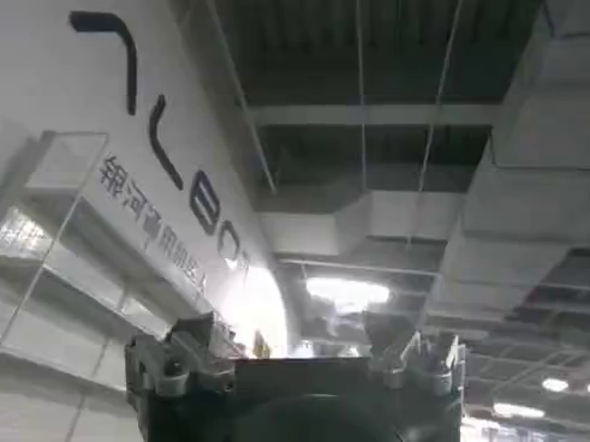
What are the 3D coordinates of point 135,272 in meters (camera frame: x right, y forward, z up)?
(-0.921, 2.233, -0.293)

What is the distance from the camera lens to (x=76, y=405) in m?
2.082

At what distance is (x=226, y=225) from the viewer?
13.268 feet

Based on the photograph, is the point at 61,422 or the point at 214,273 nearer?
the point at 61,422

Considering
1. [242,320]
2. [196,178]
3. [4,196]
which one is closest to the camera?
[4,196]

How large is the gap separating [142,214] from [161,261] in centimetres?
44.8

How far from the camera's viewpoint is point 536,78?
8.110 ft

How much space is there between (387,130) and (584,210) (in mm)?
1920

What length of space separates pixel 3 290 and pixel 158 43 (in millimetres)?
1783

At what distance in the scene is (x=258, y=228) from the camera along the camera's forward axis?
16.951 ft

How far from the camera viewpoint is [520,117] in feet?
8.962

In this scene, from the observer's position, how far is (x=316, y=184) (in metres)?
4.980

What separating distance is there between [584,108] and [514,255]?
2118 mm

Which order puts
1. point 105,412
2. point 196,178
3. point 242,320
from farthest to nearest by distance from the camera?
point 242,320 > point 196,178 > point 105,412

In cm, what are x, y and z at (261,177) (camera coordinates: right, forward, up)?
(-43.3, 503.9, 55.2)

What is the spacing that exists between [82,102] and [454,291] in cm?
507.0

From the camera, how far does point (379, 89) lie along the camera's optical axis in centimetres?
367.0

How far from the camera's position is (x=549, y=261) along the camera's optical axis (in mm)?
4334

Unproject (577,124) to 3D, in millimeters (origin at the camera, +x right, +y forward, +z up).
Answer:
(1844, 2701, 631)

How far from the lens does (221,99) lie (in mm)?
3628

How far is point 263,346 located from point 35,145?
4623 millimetres
